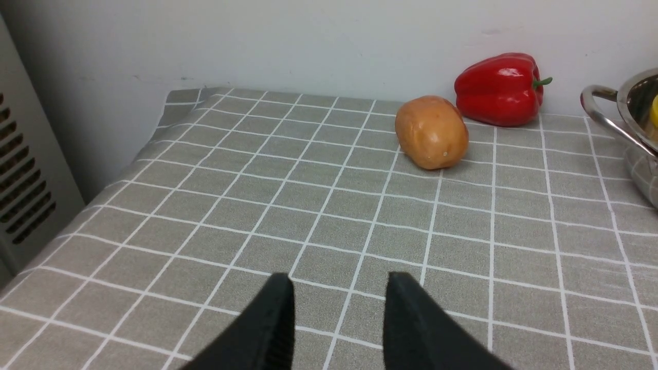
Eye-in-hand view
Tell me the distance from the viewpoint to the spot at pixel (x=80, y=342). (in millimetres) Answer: 290 millimetres
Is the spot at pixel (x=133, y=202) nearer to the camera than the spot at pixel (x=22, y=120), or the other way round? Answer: the spot at pixel (x=133, y=202)
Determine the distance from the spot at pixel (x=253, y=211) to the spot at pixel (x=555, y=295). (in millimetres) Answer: 240 millimetres
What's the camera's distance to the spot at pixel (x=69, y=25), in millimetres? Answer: 628 millimetres
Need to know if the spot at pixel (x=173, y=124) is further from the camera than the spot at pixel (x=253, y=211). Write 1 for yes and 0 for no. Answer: 1
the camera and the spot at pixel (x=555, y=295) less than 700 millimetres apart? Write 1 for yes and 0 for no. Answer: 1
